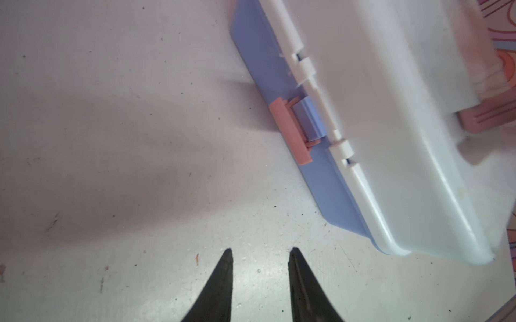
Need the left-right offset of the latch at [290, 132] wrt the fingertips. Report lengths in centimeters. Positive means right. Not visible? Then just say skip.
2.4
